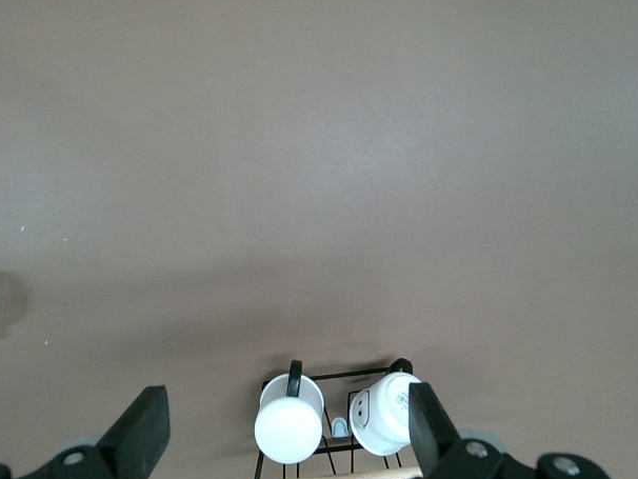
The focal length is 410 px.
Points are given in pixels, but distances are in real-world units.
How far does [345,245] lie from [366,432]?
270 mm

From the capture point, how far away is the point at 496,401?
26.62 inches

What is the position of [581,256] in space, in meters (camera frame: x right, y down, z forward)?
(0.422, 0.027, 0.652)

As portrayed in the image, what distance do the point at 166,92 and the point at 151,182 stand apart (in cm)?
13.8

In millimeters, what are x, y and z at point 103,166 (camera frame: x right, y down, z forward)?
(-330, -112, 620)

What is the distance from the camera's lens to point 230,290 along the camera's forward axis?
0.645 meters

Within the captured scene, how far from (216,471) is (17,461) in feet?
1.085

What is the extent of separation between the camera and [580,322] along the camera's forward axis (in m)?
0.665

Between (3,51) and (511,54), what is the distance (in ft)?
2.485

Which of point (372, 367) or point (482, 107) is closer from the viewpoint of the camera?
point (482, 107)

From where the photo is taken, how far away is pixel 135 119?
0.613m

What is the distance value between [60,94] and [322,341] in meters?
0.553

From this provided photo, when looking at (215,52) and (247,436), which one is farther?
(247,436)

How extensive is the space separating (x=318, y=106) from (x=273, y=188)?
14.2 centimetres

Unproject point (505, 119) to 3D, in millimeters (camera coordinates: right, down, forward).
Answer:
(287, -185, 626)

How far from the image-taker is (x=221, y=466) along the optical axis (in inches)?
26.70

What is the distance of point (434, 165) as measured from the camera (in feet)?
2.070

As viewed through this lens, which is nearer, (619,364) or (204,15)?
(204,15)

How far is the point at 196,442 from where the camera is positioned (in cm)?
67.3

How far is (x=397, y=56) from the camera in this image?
0.611 meters

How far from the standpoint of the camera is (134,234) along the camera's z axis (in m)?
0.632
